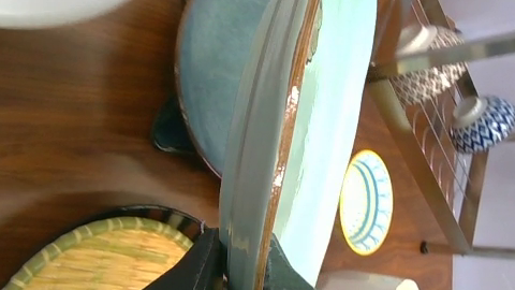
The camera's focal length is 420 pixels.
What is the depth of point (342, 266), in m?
0.554
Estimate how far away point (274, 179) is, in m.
0.104
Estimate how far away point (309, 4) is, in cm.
10.2
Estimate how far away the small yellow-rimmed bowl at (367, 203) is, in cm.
49.9
